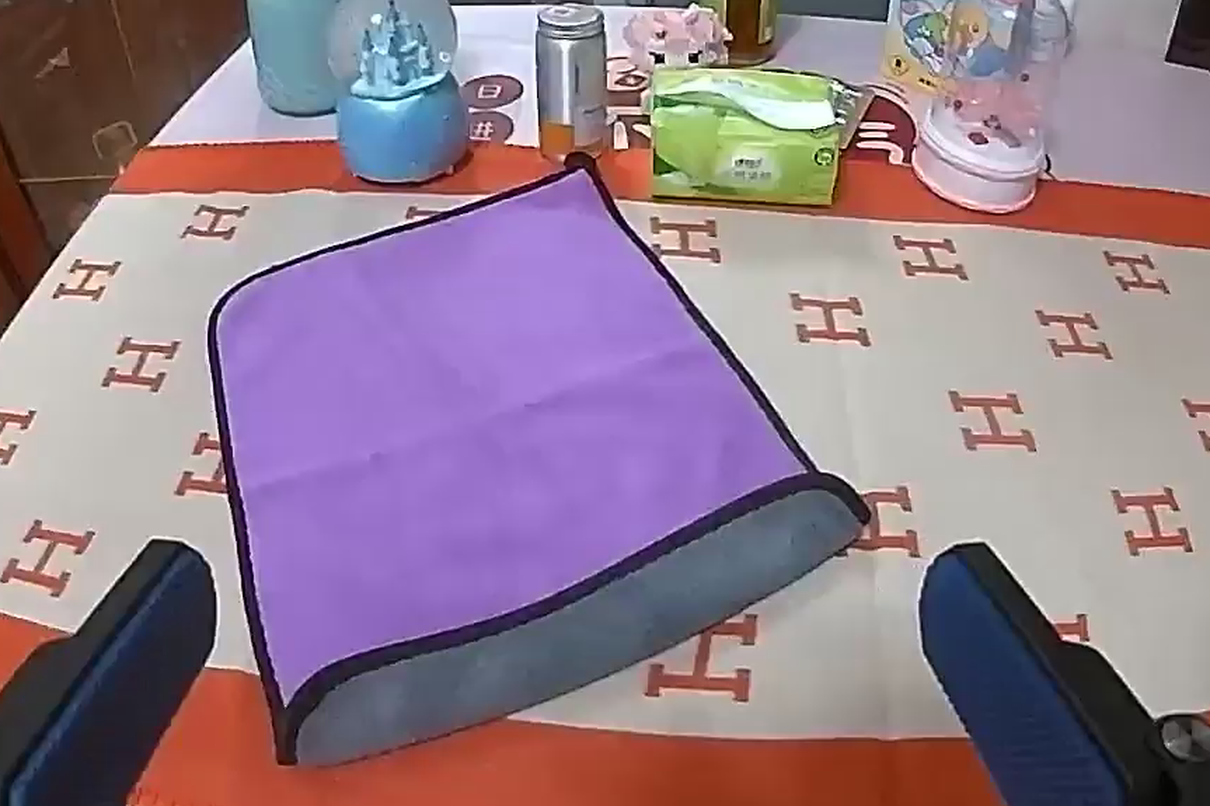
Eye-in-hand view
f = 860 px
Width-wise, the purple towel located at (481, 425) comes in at two hundred ninety-six millimetres.
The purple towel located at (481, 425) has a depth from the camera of four hundred sixty-four millimetres.
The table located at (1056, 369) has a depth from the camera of four hundred eighty-two millimetres.
